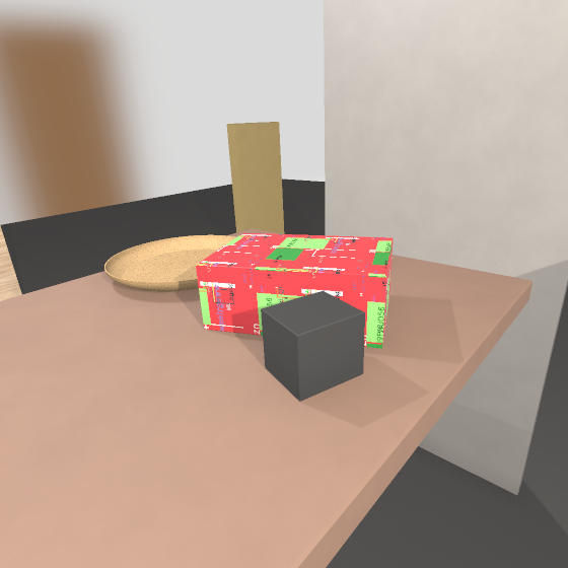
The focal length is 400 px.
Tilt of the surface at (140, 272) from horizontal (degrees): 0 deg
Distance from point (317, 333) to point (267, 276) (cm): 10.2 centimeters
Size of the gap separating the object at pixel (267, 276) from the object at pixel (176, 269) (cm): 0.9 centimeters
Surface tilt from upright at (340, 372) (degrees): 0 deg
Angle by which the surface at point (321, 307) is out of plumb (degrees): 90 deg
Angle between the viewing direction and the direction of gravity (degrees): 68 deg
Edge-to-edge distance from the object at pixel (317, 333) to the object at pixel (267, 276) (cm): 0.7 centimeters
